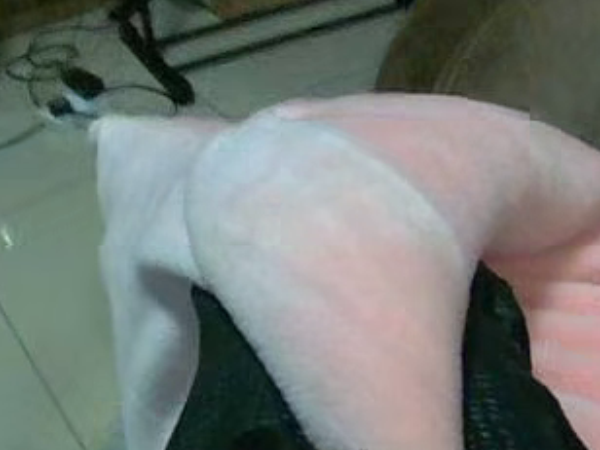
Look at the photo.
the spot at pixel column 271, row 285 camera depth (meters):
0.07
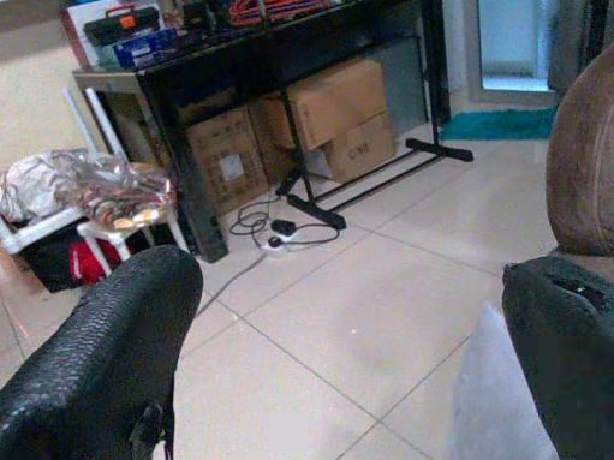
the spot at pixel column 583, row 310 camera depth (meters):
0.07
